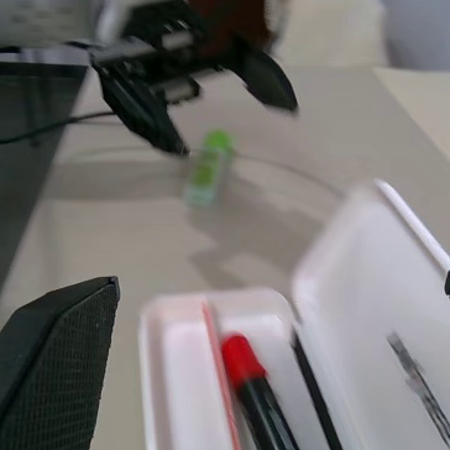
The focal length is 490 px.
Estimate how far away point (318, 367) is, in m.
0.262
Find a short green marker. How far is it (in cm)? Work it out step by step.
Location: (208, 167)
Edge pixels: (194, 163), (223, 175)
Apparent span = sqrt((223 - 194)**2 + (175 - 163)**2) = 31 px
Physical span ~ 2.8 cm
Depth = focal length * physical span / apparent span = 490 * 2.8 / 31 = 44.3 cm
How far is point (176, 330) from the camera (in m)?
0.286
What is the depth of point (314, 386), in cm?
25.7
